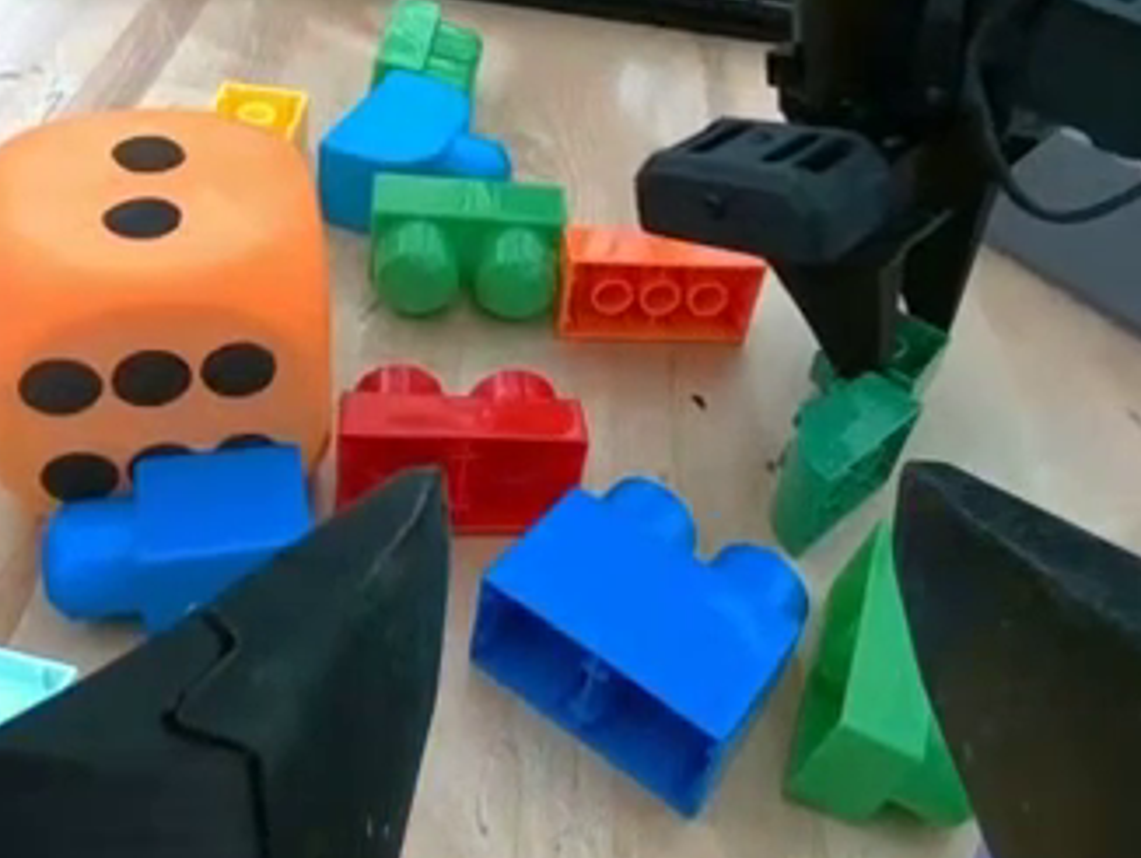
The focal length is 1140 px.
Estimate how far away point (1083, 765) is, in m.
0.073
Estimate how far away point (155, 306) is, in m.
0.244
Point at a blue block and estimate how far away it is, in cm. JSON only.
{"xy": [635, 614], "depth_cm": 25.2}
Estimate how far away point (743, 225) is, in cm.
26.5
